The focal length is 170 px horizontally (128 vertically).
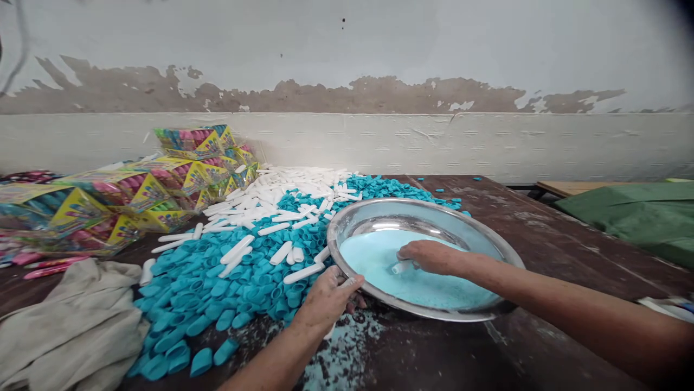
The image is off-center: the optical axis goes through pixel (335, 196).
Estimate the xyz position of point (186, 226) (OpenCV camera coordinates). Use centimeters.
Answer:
(-49.3, 13.1, 56.2)

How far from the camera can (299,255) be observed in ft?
1.238

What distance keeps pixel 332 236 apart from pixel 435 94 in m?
0.846

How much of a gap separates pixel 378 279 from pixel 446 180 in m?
0.834

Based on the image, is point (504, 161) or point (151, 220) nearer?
point (151, 220)

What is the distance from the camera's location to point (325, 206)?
0.604 metres

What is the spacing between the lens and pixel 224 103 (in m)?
0.697

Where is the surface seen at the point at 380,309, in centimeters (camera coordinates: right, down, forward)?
(8.5, 28.2, 31.9)

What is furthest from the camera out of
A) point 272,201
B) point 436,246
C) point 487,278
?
point 272,201

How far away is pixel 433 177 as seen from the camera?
3.115 feet

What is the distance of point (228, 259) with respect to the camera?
14.04 inches

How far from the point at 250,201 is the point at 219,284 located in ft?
1.282

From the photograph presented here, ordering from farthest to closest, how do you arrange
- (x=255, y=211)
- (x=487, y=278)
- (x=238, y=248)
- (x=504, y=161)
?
1. (x=504, y=161)
2. (x=255, y=211)
3. (x=238, y=248)
4. (x=487, y=278)

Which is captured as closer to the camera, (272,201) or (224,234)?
(224,234)

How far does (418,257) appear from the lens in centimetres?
29.7

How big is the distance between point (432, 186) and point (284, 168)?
0.760 m

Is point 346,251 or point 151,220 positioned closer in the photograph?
point 346,251

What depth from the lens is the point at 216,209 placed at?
622 mm

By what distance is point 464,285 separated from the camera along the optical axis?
315mm

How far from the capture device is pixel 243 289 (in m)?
0.315

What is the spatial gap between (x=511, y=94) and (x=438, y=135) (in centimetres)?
30.2

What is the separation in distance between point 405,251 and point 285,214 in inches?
13.85

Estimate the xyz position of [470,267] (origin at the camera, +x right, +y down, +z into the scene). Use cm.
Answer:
(19.6, 13.8, 24.5)
